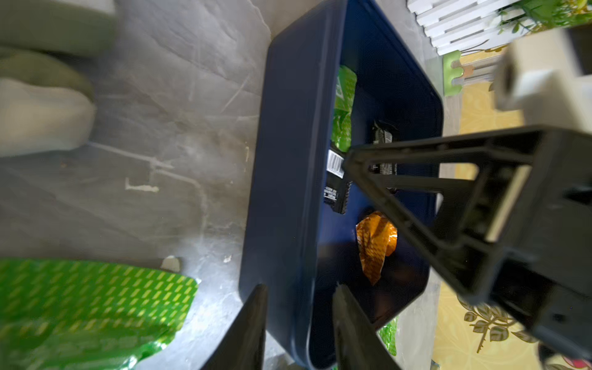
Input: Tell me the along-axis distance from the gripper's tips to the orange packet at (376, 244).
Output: 0.096m.
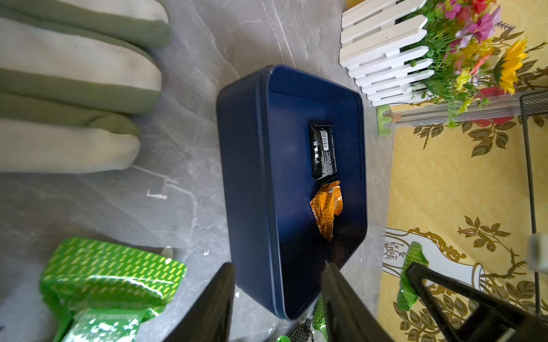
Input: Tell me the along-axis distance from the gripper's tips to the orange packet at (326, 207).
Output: 0.138m.
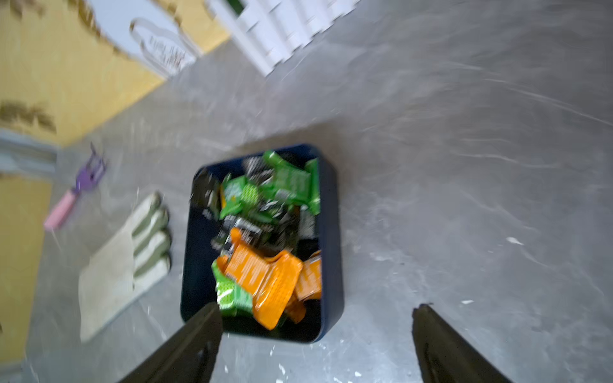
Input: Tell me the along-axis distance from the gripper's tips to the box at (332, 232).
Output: 0.131m.
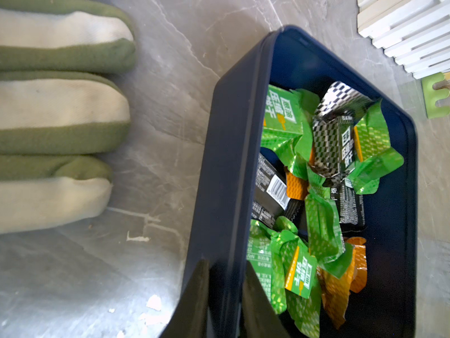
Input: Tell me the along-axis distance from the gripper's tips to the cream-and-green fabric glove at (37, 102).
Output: 0.028m.
